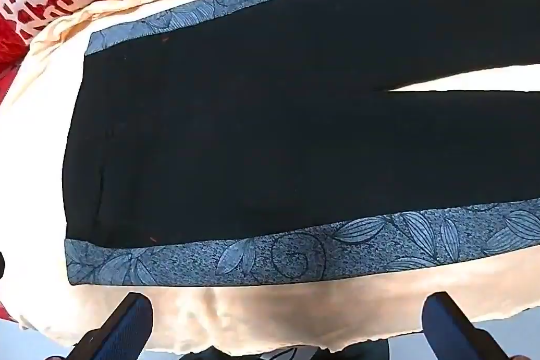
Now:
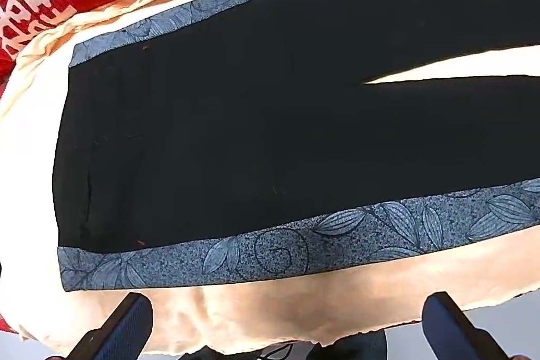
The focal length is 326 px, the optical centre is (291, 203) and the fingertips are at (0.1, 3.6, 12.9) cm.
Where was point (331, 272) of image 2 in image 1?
[347, 279]
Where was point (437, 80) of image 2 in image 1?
[460, 92]
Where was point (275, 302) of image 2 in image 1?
[289, 306]
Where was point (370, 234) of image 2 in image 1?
[389, 243]
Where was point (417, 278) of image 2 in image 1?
[431, 289]
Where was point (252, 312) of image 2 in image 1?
[263, 315]
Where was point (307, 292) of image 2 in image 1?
[321, 298]
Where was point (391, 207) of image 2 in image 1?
[410, 218]
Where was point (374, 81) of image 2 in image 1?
[398, 89]
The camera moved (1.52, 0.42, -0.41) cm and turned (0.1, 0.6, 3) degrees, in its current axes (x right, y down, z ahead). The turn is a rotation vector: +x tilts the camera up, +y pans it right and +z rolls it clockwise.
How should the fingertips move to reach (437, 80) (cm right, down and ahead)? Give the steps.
In image 1: (460, 92)
Lens distortion: too large to triangulate
Estimated depth ≈ 28.9 cm
Right of the camera ≈ 14.8 cm
Down from the camera ≈ -12.4 cm
From the fingertips = (right, down, depth) − fingertips = (14.8, -12.4, 28.9) − (0.1, 3.6, 12.9) = (14.7, -16.0, 16.0) cm
Would closing now pinch that exact spot? no
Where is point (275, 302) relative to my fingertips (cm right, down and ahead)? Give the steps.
In image 1: (289, 306)
Lens distortion: too large to triangulate
Estimated depth ≈ 32.5 cm
Right of the camera ≈ -1.6 cm
Down from the camera ≈ 10.2 cm
From the fingertips = (right, down, depth) − fingertips = (-1.6, 10.2, 32.5) − (0.1, 3.6, 12.9) = (-1.7, 6.6, 19.6) cm
Would closing now pinch that exact spot? no
